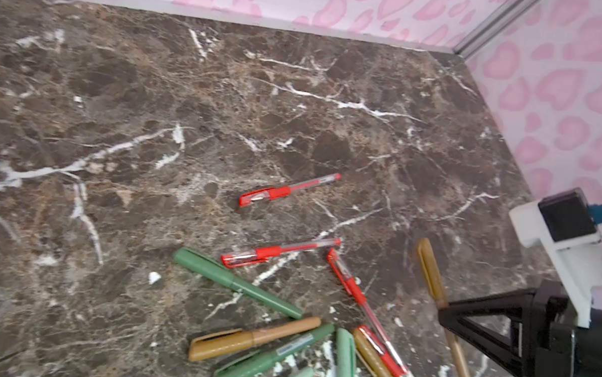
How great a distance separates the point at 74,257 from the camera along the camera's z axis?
0.808 feet

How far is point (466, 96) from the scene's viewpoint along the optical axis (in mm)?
748

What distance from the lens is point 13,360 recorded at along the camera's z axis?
20.0cm

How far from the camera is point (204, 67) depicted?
402mm

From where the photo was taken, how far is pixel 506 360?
1.008 ft

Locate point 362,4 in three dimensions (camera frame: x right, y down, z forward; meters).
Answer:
(0.093, -0.277, 0.597)

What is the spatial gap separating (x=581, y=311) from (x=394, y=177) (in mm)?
272

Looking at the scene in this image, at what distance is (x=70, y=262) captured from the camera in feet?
0.797

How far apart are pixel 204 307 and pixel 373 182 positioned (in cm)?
28.9

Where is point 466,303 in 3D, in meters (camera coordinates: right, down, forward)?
(0.153, 0.103, 0.338)

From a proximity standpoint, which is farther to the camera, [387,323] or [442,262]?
[442,262]

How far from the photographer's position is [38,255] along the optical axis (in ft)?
0.764

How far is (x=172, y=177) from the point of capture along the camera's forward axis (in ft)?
1.057

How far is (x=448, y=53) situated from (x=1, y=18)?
0.769 meters

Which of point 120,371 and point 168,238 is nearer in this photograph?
point 120,371

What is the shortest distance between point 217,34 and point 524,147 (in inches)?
26.79

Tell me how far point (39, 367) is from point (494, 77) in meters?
0.923

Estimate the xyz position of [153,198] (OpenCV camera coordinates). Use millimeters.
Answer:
(-141, 9, 303)

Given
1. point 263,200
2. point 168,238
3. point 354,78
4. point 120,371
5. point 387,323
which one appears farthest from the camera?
point 354,78

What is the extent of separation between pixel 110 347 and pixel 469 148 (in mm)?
646

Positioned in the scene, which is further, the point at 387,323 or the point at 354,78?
the point at 354,78

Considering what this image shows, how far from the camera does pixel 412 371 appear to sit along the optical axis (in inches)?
15.44

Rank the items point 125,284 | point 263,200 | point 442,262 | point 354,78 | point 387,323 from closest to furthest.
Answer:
1. point 125,284
2. point 263,200
3. point 387,323
4. point 442,262
5. point 354,78
